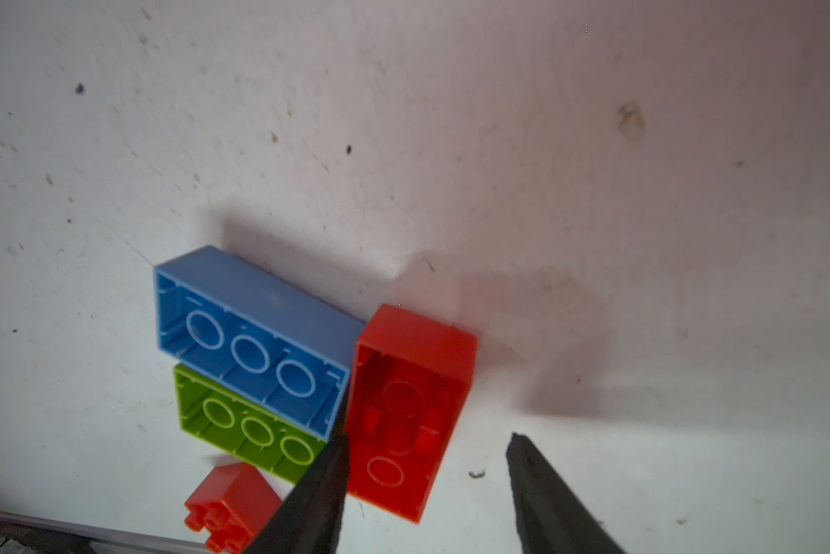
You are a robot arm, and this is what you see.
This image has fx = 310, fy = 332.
<question>Would shoving the blue brick at 263,337 leftward bring it closer to the middle of the picture?</question>
<answer>No</answer>
<question>If this photo were mirrored side-to-side, on which side of centre would the blue brick at 263,337 be: right or left?</question>
<answer>Right</answer>
